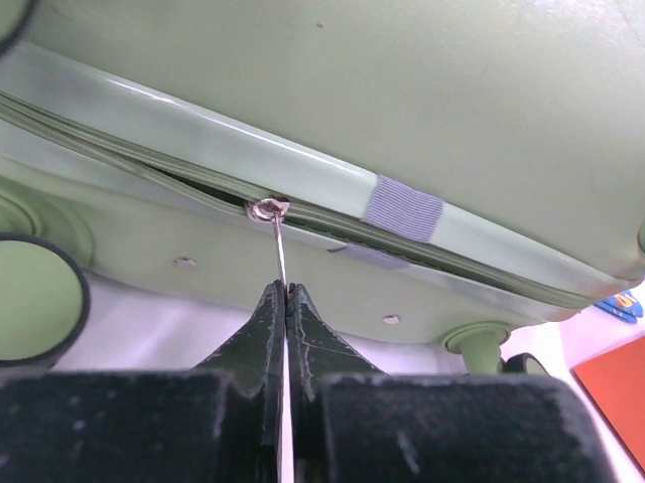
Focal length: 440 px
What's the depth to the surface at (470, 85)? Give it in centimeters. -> About 14.8 cm from the camera.
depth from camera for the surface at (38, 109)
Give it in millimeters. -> It's 124 mm away.
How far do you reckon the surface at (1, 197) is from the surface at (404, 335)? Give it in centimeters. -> The distance is about 21.6 cm.
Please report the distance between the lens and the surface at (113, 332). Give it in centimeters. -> 20.9 cm, roughly.
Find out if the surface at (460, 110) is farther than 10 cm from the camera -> yes
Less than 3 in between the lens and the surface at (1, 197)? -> no
